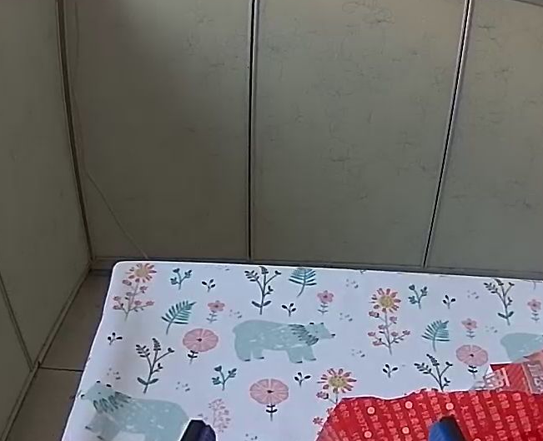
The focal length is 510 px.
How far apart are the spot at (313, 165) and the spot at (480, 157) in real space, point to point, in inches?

13.8 in

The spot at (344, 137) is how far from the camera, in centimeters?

101.4 cm

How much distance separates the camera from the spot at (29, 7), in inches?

30.6 in

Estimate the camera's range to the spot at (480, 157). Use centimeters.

101.6 cm

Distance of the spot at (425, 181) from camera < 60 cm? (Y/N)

N

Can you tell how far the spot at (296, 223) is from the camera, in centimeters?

111.5 cm

